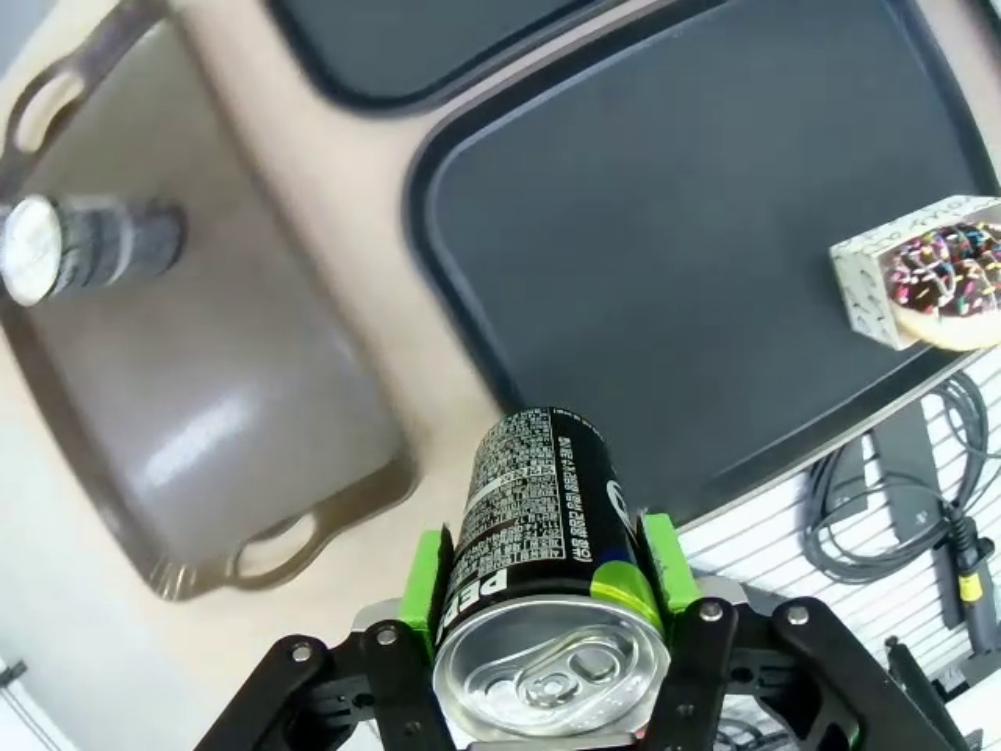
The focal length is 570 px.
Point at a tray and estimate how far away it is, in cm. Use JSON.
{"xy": [623, 219], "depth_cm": 28.8}
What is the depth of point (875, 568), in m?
0.482
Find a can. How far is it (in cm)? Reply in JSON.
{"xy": [551, 632], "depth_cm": 9.9}
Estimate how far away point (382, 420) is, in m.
0.337
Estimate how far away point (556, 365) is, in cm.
31.4
